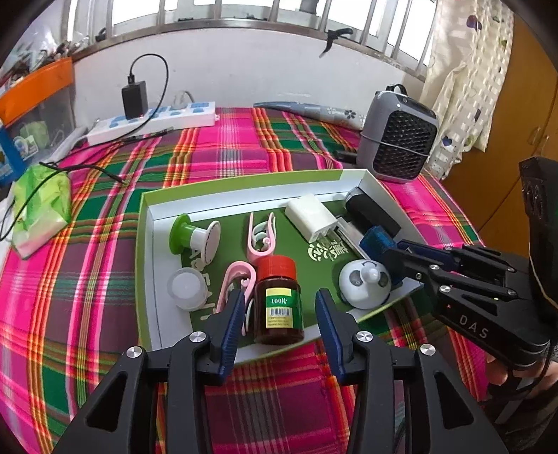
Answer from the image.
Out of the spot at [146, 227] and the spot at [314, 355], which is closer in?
spot at [314, 355]
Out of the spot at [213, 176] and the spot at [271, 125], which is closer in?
spot at [213, 176]
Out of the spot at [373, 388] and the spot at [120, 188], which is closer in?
spot at [373, 388]
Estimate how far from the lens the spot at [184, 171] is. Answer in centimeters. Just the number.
24.0
